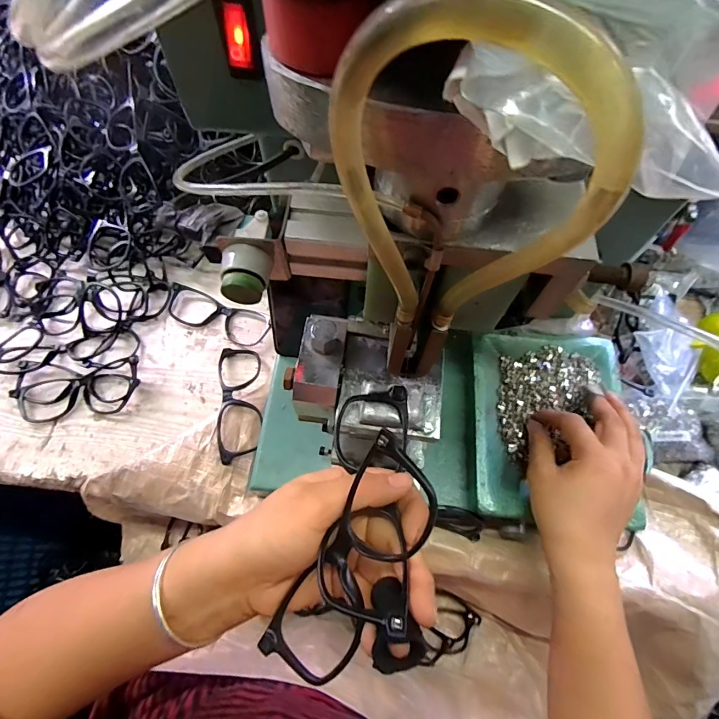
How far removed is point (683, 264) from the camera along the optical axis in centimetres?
57.0

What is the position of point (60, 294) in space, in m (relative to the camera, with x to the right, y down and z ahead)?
(-0.400, -0.087, 0.547)

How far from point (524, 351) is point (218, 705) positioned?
1.365ft

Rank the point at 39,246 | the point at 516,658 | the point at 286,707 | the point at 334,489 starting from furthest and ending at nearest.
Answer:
1. the point at 39,246
2. the point at 516,658
3. the point at 286,707
4. the point at 334,489

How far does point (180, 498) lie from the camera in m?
0.431

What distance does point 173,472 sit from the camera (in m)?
0.431

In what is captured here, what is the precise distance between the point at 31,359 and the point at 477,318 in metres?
0.536

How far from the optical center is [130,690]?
18.41 inches

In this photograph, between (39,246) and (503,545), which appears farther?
(39,246)

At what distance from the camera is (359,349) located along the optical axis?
0.309 m

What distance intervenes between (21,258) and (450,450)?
23.68 inches

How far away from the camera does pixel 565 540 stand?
327mm

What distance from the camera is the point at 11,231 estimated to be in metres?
0.554

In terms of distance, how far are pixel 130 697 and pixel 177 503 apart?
24.3cm

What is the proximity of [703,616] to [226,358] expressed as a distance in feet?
1.837

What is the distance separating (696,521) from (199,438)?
0.532 meters

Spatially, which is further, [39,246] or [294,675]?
[39,246]

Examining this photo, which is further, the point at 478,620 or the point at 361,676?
the point at 478,620

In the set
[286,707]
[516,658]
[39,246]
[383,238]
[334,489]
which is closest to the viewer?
[383,238]

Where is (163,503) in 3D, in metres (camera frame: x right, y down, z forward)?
(-0.206, 0.152, 0.432)

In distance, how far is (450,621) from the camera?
1.668 feet

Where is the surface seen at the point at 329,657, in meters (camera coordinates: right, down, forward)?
(-0.031, 0.307, 0.424)

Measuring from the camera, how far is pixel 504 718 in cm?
44.0
